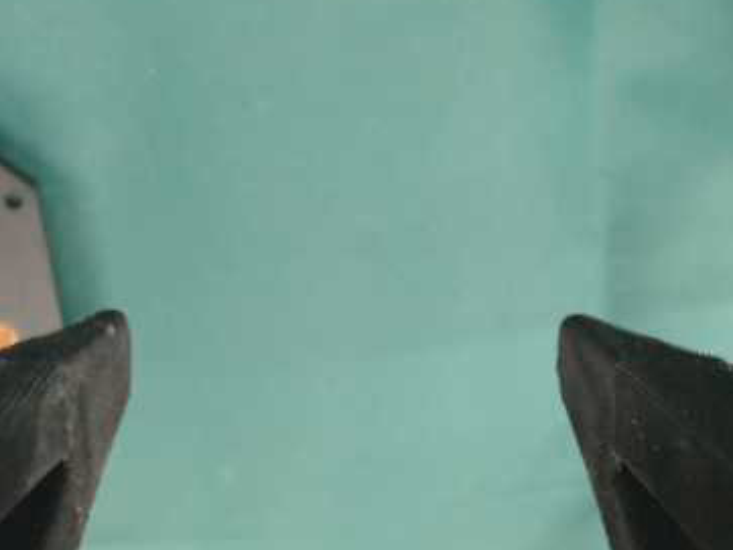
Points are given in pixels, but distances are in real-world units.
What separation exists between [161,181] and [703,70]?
0.181m

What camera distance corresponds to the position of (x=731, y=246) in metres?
0.453

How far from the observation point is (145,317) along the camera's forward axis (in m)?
0.438

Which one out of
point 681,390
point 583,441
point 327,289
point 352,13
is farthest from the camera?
point 327,289

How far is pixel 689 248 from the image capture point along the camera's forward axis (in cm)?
45.1

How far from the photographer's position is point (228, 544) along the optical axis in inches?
18.80

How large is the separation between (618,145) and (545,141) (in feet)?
0.082

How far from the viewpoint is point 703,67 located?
0.427 metres

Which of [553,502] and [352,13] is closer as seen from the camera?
[352,13]

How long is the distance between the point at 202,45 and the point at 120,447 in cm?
14.7

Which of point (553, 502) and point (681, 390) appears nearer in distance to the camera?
point (681, 390)

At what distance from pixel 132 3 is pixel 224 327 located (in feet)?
0.375

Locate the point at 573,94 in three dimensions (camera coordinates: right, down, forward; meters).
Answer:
(0.068, -0.059, 0.425)

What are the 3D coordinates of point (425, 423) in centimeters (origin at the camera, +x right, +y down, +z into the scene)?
(2.1, 5.3, 46.7)

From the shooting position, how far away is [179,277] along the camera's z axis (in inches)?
17.07

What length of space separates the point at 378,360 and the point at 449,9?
0.125 metres

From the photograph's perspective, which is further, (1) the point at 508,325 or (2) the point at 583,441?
(1) the point at 508,325

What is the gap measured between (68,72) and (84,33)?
13mm

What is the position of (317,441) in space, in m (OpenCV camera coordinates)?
(-0.018, 0.060, 0.464)

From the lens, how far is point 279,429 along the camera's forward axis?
0.461 metres

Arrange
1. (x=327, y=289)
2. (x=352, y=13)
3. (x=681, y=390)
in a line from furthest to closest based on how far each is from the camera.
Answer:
(x=327, y=289), (x=352, y=13), (x=681, y=390)

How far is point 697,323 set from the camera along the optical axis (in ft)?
1.520

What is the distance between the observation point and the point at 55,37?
39.8cm
